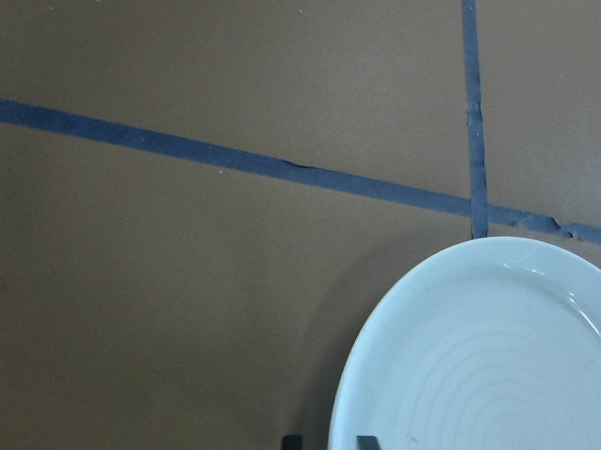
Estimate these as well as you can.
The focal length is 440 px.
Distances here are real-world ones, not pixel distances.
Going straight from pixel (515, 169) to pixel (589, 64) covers 4.3 inches.
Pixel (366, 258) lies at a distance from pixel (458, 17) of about 6.4 inches.
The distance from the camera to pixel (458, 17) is 10.1 inches.
